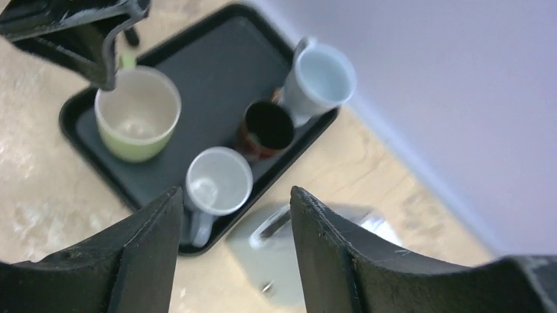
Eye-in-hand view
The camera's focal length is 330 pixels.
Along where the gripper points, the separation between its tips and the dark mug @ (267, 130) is 0.234 metres.
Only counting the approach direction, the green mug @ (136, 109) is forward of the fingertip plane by 0.229 metres.
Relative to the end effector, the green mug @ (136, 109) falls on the left.
